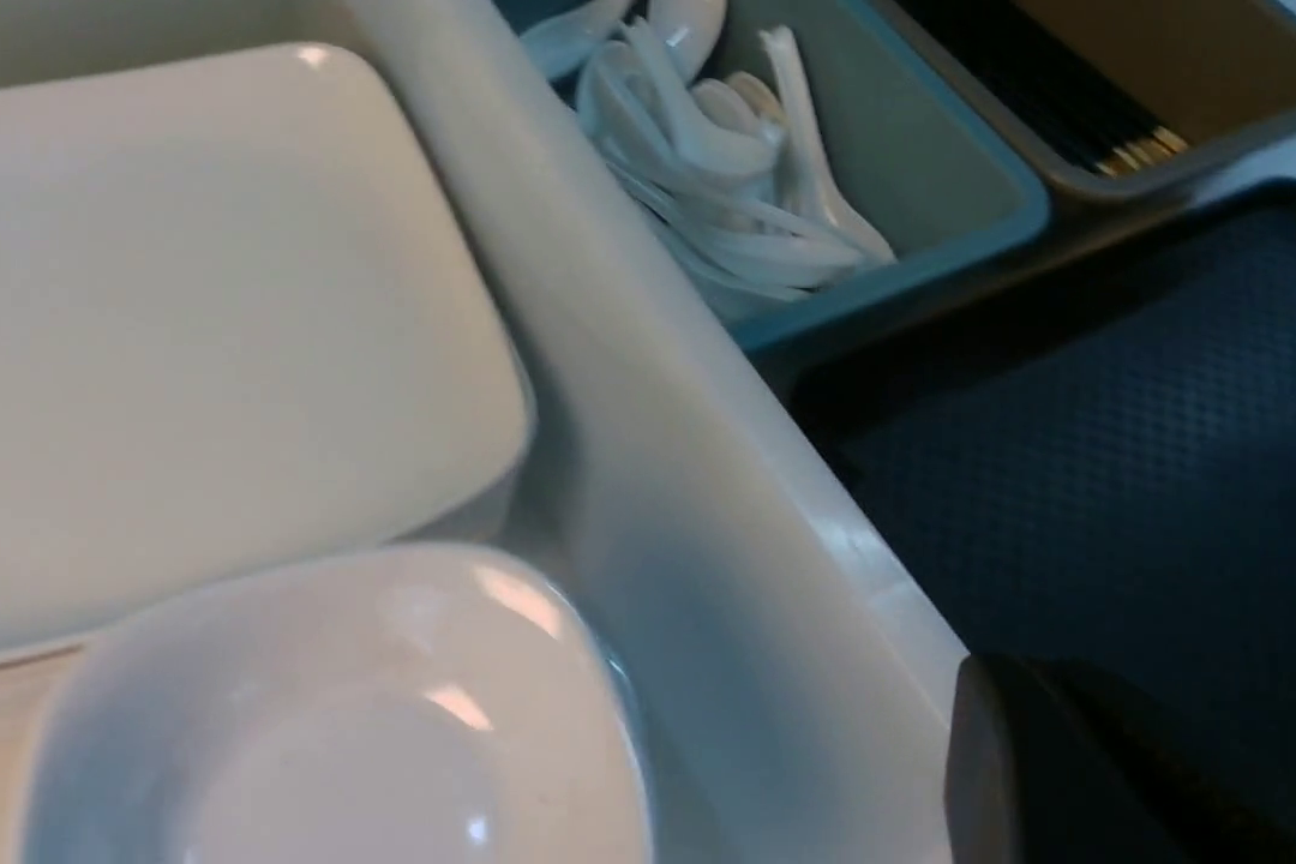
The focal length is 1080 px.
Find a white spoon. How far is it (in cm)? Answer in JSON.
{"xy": [558, 43], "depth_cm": 57.7}
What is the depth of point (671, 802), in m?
0.382
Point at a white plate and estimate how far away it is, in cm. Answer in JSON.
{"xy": [351, 709], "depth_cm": 25.8}
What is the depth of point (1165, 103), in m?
0.633
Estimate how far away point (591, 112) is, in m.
0.536
